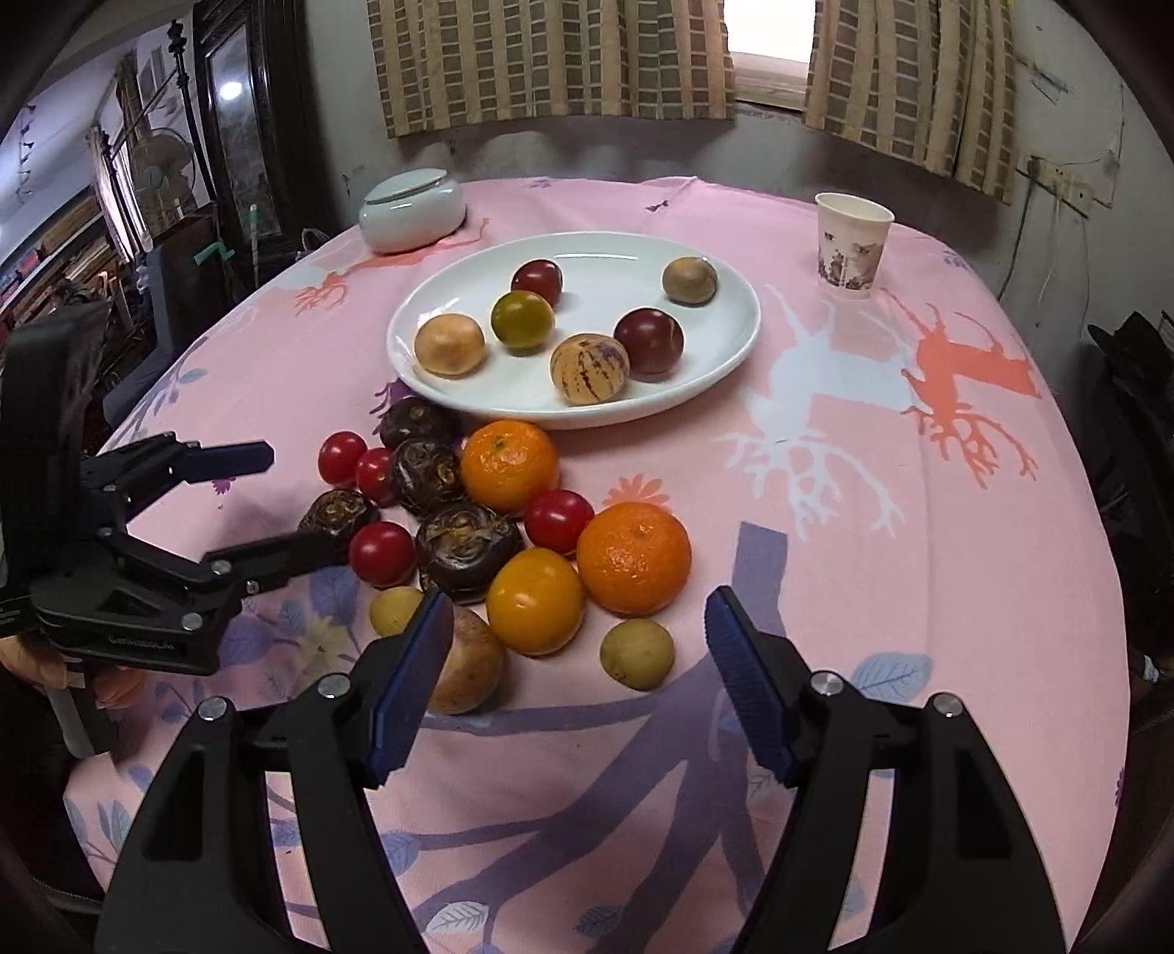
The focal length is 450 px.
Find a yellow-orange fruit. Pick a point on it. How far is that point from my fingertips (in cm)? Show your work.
Where the fingertips would meet: at (585, 604), depth ≈ 12.9 cm
Yellow-orange fruit: at (536, 602), depth ≈ 15.6 cm
Forward = object depth - fingertip depth = 15.6 - 12.9 = 2.7 cm
Right of the fingertips ≈ -1.7 cm
Down from the fingertips ≈ 0.7 cm
Straight-line distance = sqrt(forward^2 + right^2 + down^2) = sqrt(2.7^2 + (-1.7)^2 + 0.7^2) = 3.3 cm
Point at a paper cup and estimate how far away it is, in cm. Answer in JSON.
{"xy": [853, 246], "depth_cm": 28.7}
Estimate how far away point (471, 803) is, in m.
0.133
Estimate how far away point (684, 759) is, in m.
0.141
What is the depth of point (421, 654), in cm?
9.3
